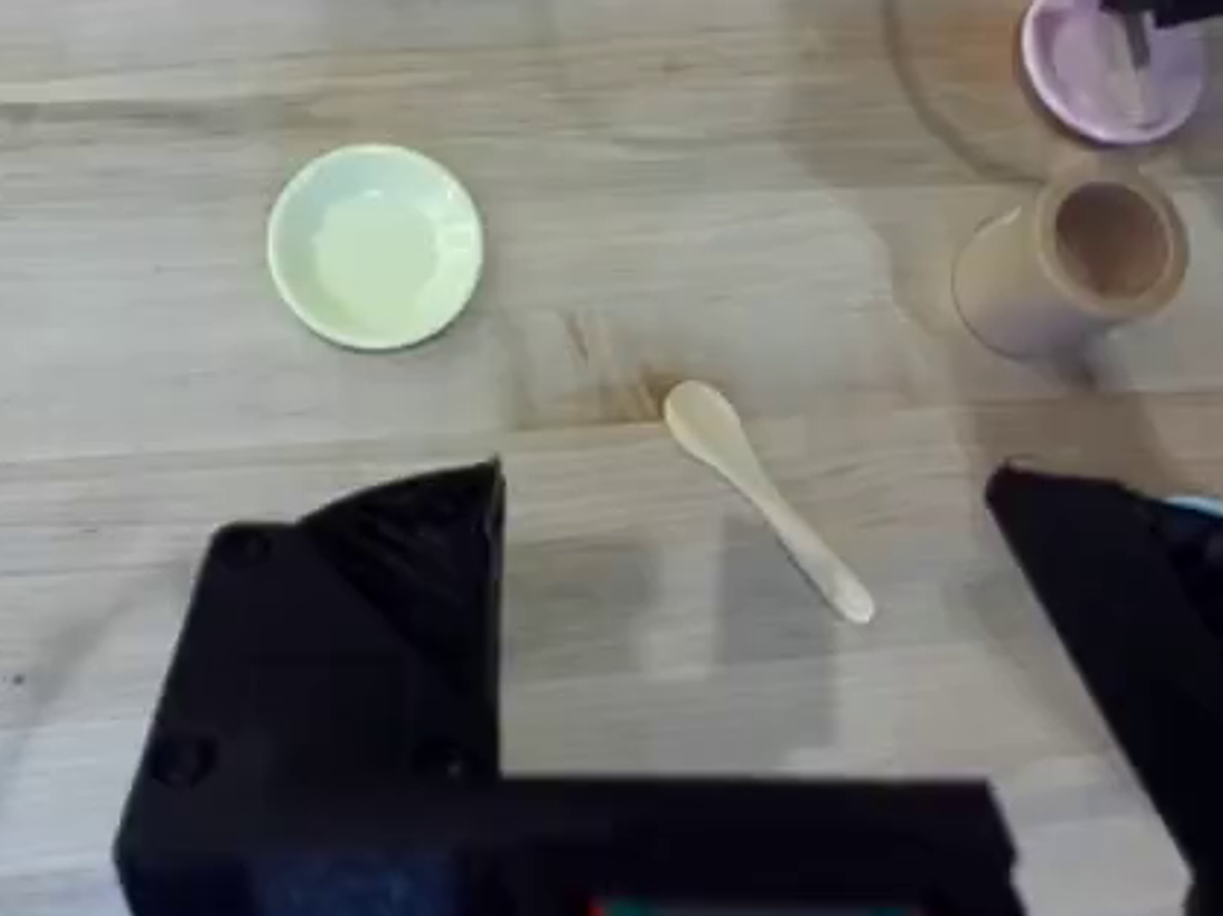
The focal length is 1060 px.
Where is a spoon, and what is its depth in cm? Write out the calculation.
Position in the image: (703, 419)
Edges: (674, 391), (873, 606)
Span in the image = sqrt((873 - 674)**2 + (606 - 391)**2) = 293 px
Real span ~ 10.9 cm
Depth = focal length * real span / span in the image = 1060 * 10.9 / 293 = 39.4 cm
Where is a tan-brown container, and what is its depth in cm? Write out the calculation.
Position in the image: (1075, 261)
Edges: (1035, 196), (1102, 330)
Span in the image = sqrt((1102 - 1035)**2 + (330 - 196)**2) = 150 px
Real span ~ 5.3 cm
Depth = focal length * real span / span in the image = 1060 * 5.3 / 150 = 37.5 cm
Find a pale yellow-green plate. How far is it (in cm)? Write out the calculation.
Position in the image: (378, 238)
Edges: (270, 247), (481, 247)
Span in the image = 481 - 270 = 211 px
Real span ~ 7.8 cm
Depth = focal length * real span / span in the image = 1060 * 7.8 / 211 = 39.2 cm
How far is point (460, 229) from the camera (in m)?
0.40
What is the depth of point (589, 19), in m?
0.44
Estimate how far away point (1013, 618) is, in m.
0.41
